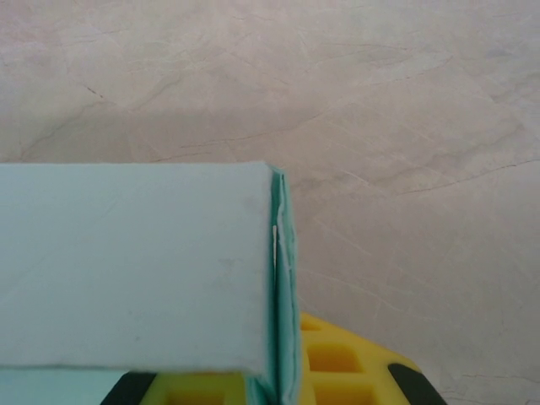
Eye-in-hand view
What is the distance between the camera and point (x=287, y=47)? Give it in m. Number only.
0.231
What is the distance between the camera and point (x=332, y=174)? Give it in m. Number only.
0.191
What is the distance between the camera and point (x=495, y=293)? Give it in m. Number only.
0.156
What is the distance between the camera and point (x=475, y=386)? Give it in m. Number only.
0.144
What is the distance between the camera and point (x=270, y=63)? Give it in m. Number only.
0.228
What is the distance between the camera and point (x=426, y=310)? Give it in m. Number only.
0.157
